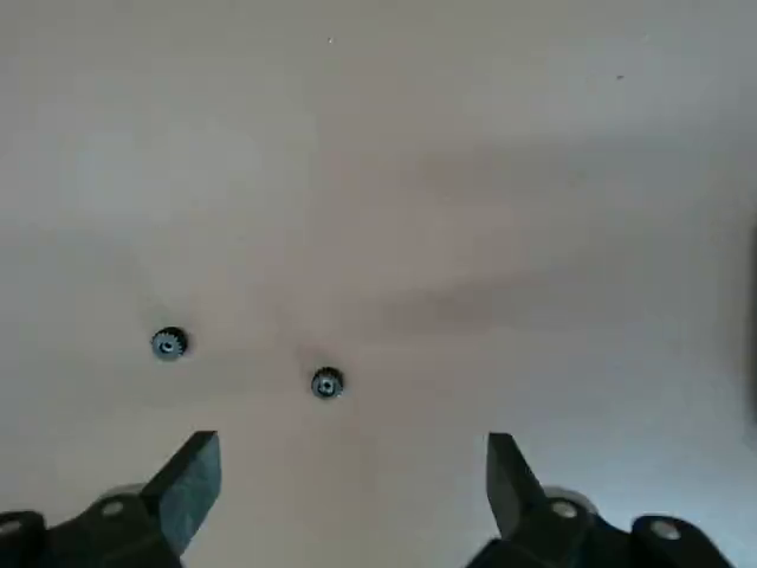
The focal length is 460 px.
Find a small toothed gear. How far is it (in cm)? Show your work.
Pixel: (172, 340)
Edges: (170, 327), (170, 360)
Size in pixels = 360 - 327 = 33 px
Real size ≈ 2.2 cm
Distance = focal length * real size / size in pixels = 460 * 2.2 / 33 = 30.7 cm
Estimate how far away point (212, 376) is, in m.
0.32
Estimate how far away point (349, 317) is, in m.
0.31
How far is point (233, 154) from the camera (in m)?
0.28
